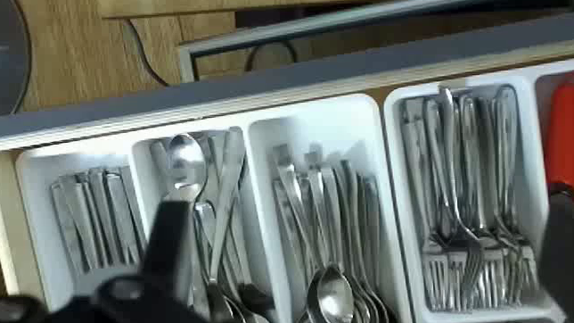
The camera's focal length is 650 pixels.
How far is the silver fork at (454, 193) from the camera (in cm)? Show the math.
Actual size ≈ 17.3 cm
Edge pixels: (437, 101), (471, 284)
Size in pixels = √((471 − 437)² + (284 − 101)²) = 186 px
Distance = focal length × actual size ÷ size in pixels = 650 × 17.3 ÷ 186 = 60.5 cm
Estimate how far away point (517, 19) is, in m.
0.58
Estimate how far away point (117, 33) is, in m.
1.48
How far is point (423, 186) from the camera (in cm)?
61.1
